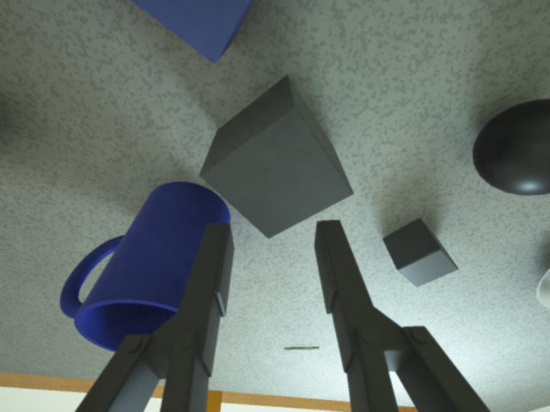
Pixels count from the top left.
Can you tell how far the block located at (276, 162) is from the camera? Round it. about 12 centimetres
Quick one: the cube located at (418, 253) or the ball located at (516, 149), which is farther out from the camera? the cube
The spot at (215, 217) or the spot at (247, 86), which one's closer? the spot at (247, 86)
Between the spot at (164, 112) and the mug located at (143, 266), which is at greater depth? the spot at (164, 112)
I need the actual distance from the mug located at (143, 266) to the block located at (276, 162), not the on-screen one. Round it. about 9 centimetres
